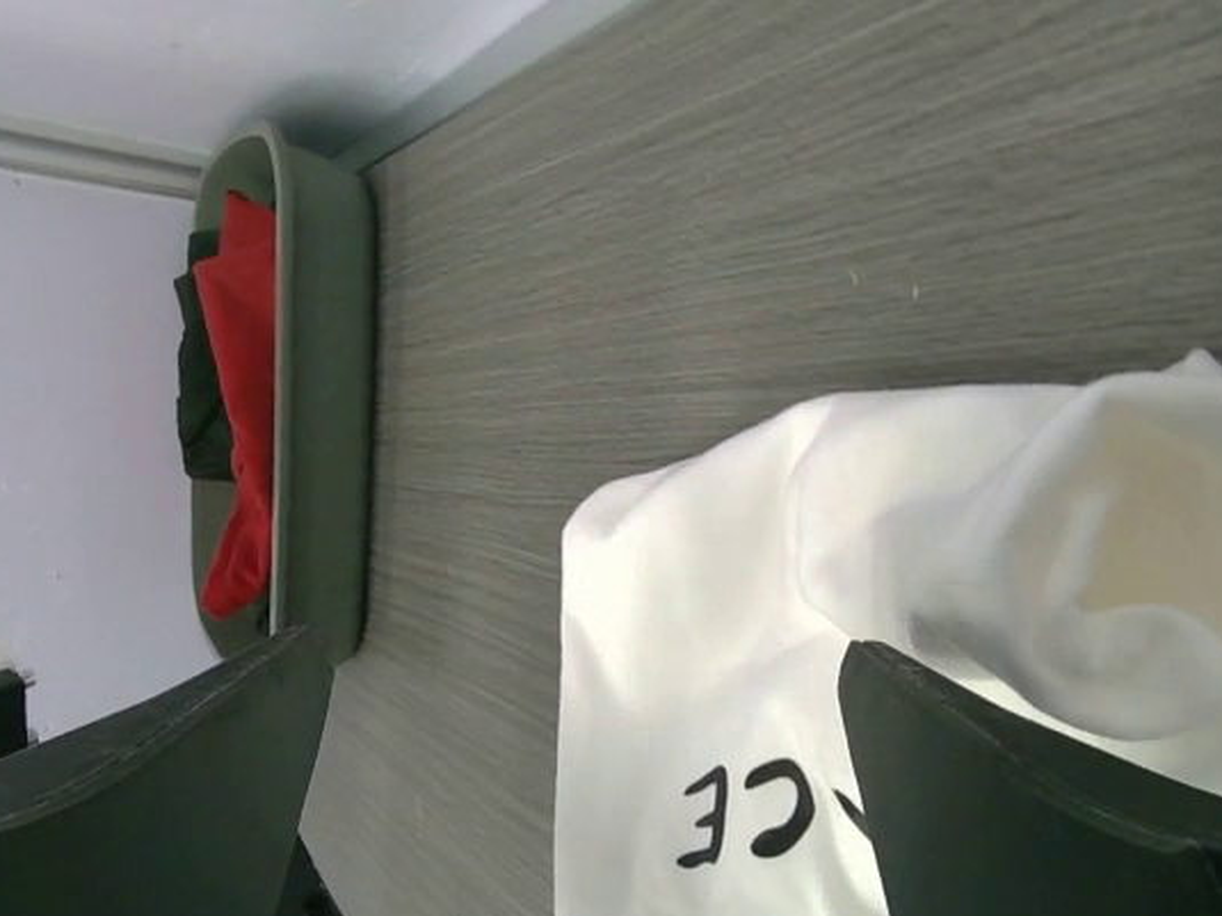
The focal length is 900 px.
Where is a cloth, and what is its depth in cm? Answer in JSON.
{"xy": [236, 279], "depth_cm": 49.2}
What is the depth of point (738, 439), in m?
0.238
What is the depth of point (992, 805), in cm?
9.3
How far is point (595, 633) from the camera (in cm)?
27.7
